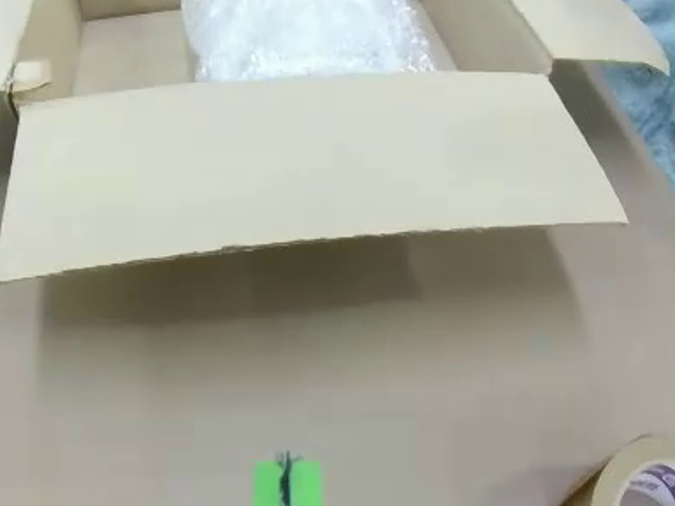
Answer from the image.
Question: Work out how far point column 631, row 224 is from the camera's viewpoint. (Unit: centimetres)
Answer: approx. 46.8 cm

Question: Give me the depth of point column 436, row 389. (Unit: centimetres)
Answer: approx. 36.7 cm

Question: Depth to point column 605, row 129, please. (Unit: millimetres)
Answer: approx. 536 mm

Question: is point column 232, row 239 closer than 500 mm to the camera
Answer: yes

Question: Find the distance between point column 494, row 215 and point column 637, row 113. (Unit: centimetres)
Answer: approx. 42.8 cm

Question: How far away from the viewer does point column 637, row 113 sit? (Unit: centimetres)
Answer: approx. 63.2 cm

